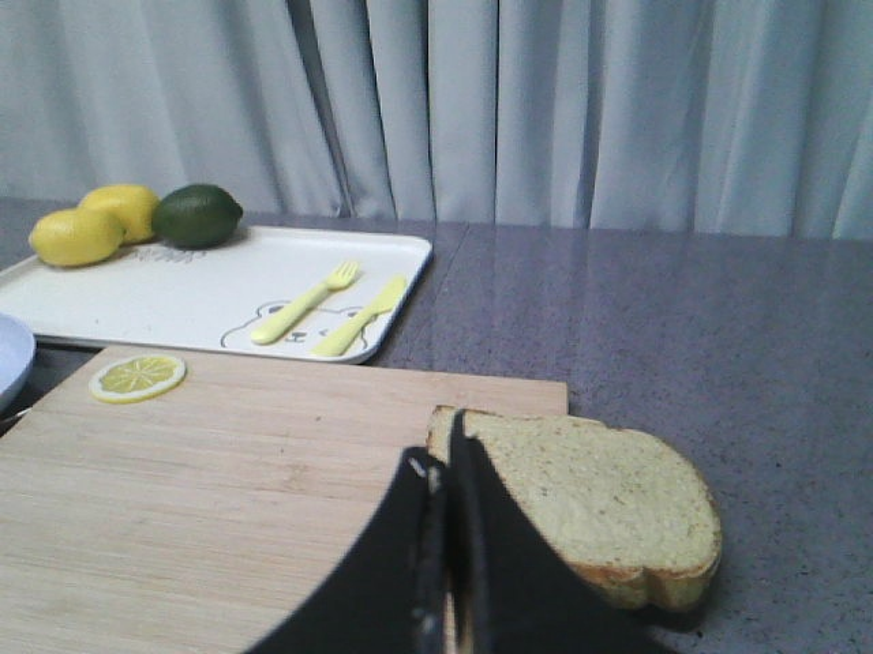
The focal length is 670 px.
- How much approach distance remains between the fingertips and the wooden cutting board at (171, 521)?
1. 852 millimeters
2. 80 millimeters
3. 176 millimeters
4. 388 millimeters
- 3.
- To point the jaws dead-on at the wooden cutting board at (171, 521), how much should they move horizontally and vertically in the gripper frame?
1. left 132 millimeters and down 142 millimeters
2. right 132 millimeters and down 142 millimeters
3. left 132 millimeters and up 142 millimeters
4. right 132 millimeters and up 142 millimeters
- 1.
